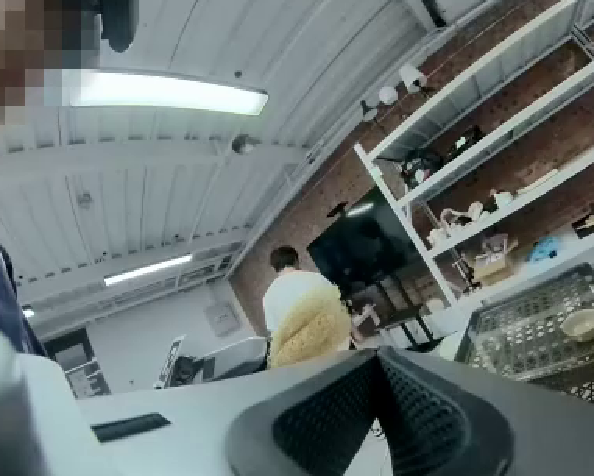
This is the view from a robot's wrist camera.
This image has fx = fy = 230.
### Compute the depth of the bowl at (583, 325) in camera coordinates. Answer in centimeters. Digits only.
29.5

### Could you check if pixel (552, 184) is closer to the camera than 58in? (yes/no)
yes

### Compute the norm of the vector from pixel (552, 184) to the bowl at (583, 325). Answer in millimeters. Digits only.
863

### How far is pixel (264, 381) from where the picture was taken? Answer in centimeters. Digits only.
8.3

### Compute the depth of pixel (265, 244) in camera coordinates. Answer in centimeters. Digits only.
377.7

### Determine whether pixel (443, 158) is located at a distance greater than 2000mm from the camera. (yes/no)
no

